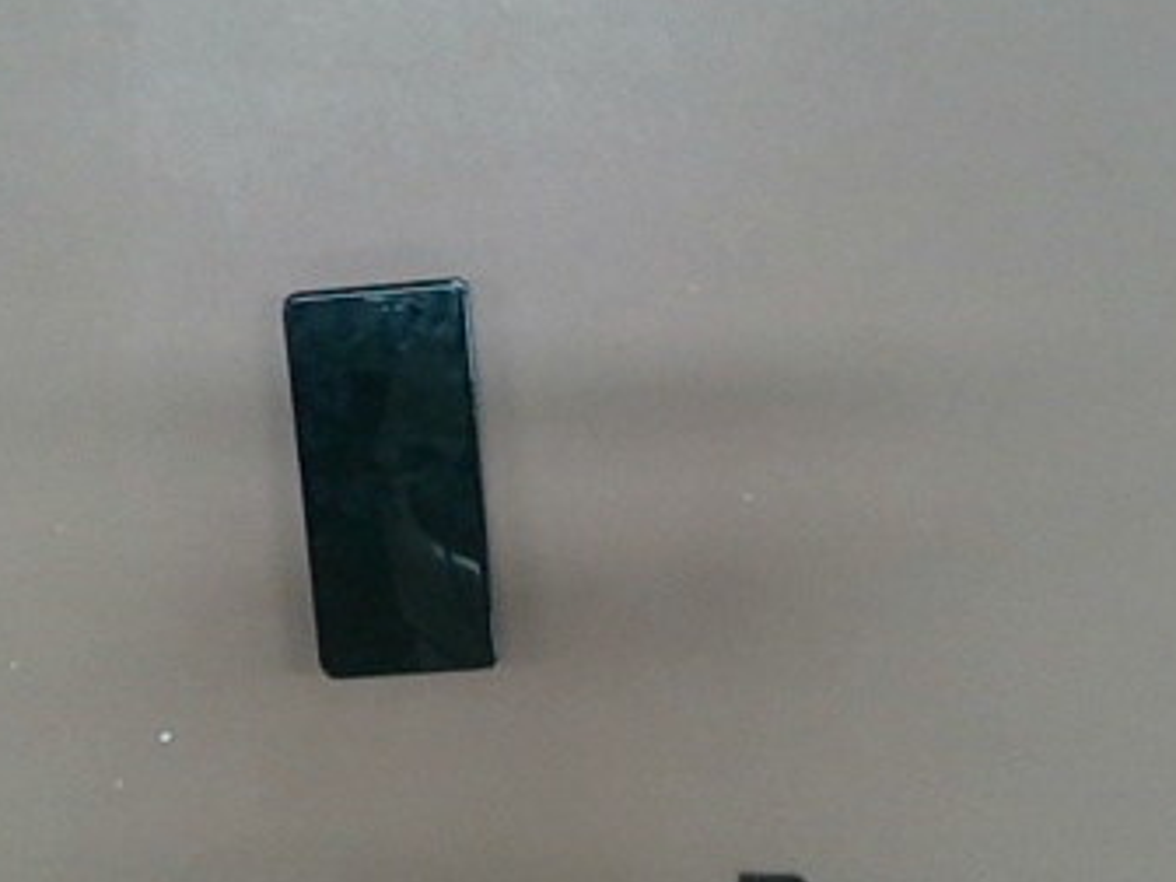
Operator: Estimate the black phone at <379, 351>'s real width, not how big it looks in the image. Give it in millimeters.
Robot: about 72 millimeters
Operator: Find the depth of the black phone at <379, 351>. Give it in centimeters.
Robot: about 52.7 centimeters
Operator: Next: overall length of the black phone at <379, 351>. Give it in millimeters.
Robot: about 155 millimeters
